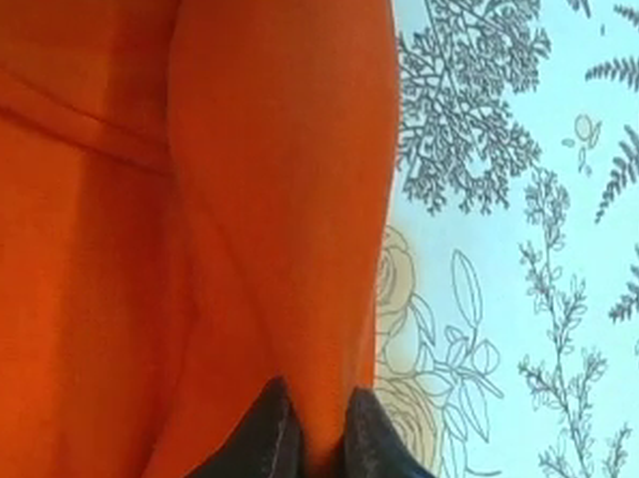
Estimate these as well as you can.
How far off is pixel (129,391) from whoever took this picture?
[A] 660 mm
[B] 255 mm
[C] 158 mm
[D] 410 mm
C
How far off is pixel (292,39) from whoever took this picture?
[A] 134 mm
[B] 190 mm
A
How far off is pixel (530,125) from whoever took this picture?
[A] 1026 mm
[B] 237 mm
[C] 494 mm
B
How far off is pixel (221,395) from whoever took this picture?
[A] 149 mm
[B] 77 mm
A
